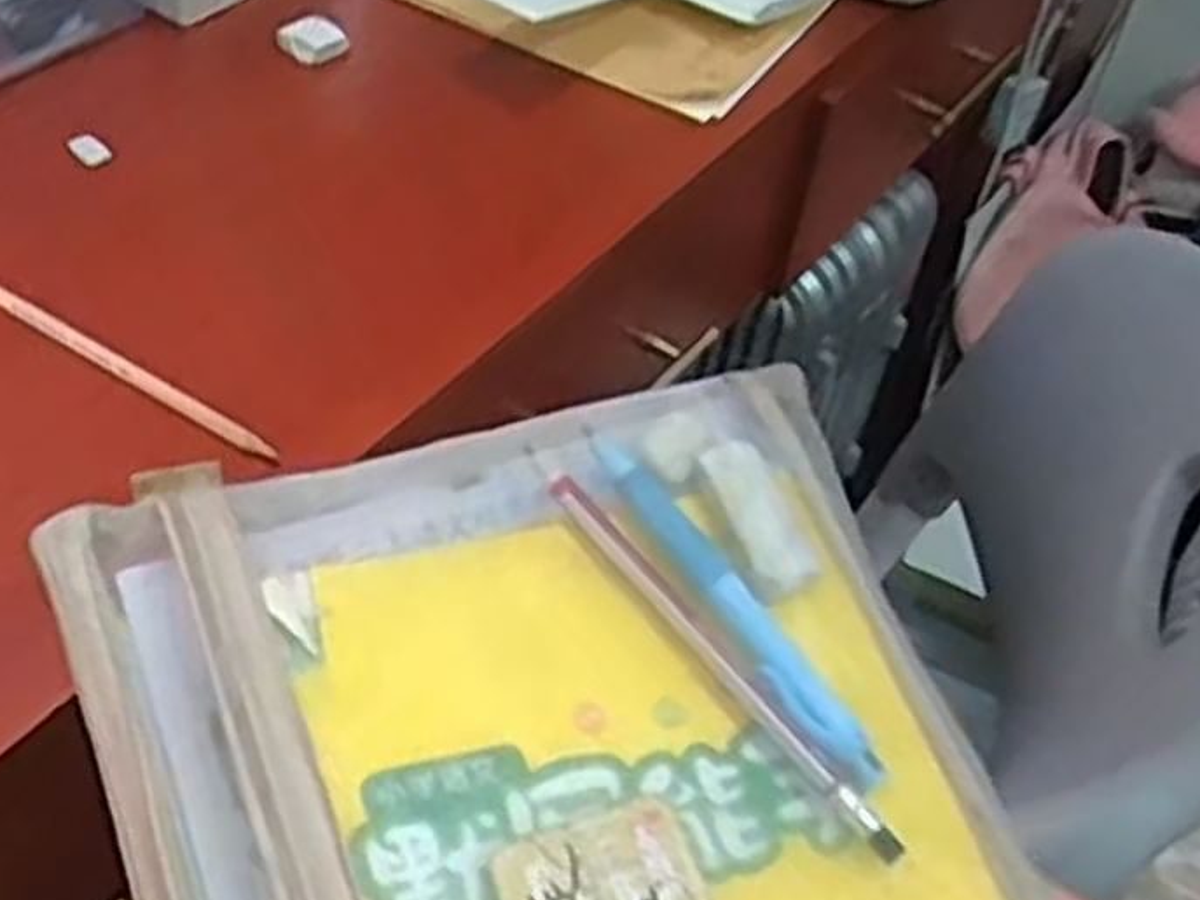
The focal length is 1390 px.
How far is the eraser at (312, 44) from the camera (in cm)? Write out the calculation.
Endpoints: (275, 41), (350, 41)
Real span ≈ 4.1 cm
Apparent span = 350 - 275 = 75 px
Depth = focal length * real span / apparent span = 1390 * 4.1 / 75 = 76.0 cm
